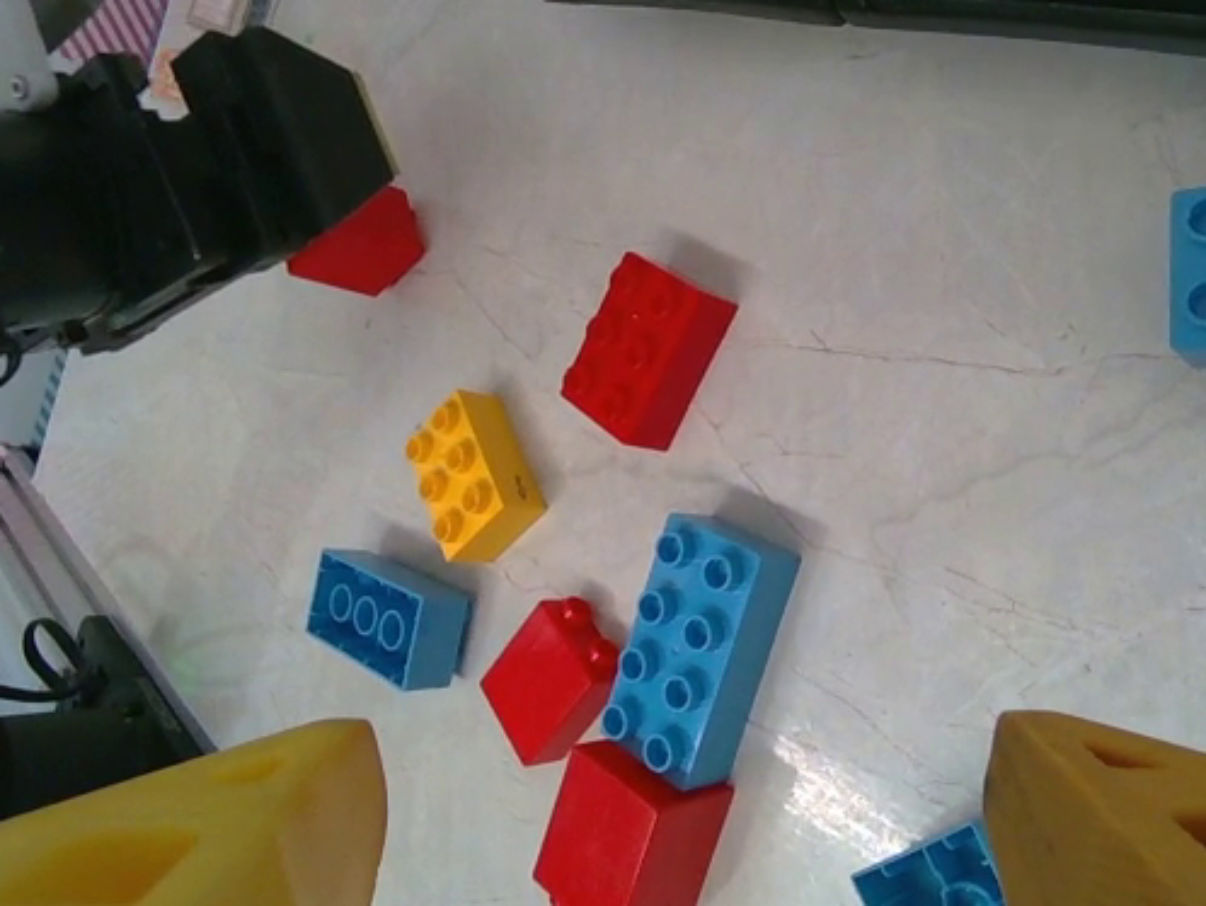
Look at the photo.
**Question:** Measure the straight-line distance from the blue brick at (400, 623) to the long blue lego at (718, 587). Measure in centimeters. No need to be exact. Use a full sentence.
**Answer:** distance from the blue brick at (400, 623) to the long blue lego at (718, 587) is roughly 14 centimeters

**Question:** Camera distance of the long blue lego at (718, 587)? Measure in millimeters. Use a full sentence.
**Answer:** The distance from the camera to the long blue lego at (718, 587) is 233 millimeters.

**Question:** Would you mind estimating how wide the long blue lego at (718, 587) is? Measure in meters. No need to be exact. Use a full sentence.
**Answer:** From the image, the width of the long blue lego at (718, 587) is estimated at 0.04 meters.

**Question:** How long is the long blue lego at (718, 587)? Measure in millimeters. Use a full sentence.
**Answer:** The maximum extent of the long blue lego at (718, 587) is roughly 64 millimeters.

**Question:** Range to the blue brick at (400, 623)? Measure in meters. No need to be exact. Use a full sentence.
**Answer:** The distance from the camera to the blue brick at (400, 623) is 0.32 meters.

